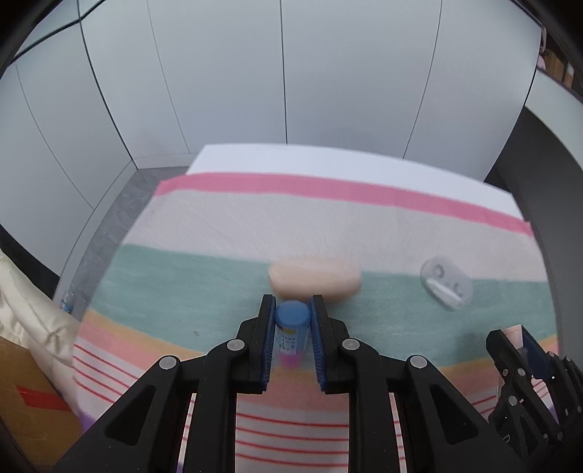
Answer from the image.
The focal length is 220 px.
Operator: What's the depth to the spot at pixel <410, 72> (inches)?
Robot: It's about 18.2 in away.
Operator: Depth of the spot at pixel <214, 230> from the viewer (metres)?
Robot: The spot at pixel <214, 230> sits about 0.212 m away.
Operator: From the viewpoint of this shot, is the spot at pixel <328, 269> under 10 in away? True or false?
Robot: True.
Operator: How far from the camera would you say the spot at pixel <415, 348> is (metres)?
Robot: 0.147 m, roughly.
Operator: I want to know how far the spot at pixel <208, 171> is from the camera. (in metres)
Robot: Estimated at 0.262 m.
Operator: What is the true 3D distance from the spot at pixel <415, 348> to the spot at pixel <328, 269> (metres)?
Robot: Looks like 0.100 m.
